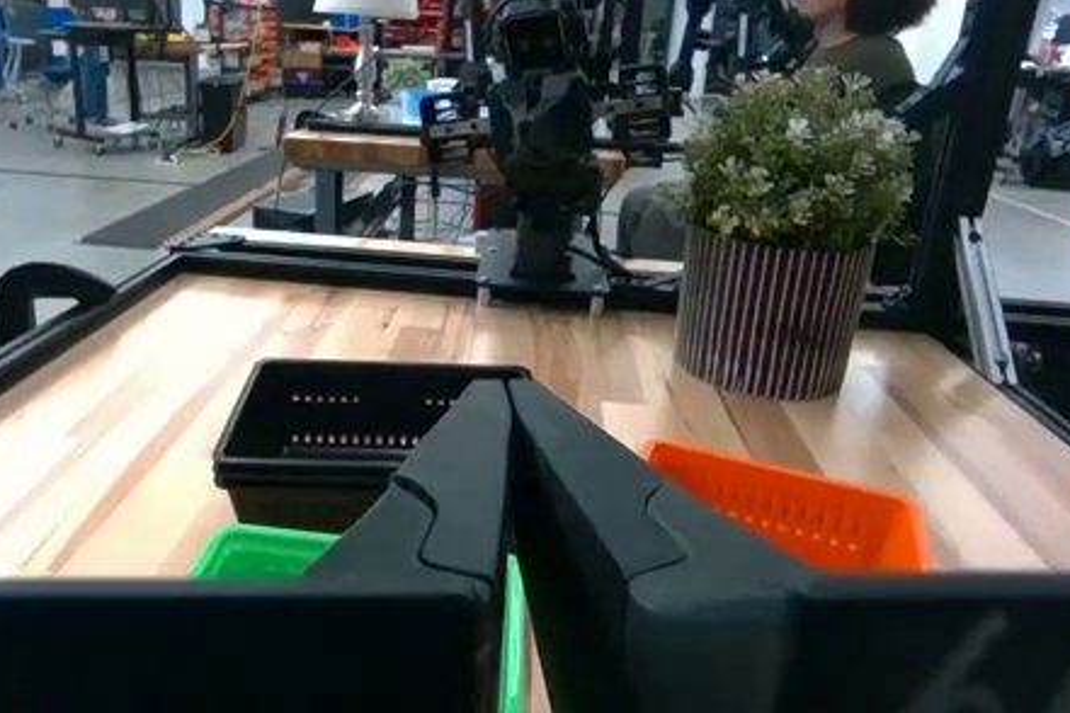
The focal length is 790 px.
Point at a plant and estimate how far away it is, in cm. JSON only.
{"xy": [797, 163], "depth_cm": 53.6}
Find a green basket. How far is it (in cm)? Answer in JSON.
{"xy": [253, 551], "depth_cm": 30.7}
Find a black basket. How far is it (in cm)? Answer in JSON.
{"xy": [333, 418], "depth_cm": 45.0}
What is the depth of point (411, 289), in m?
0.784
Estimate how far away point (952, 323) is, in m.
0.711
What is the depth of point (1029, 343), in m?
0.711
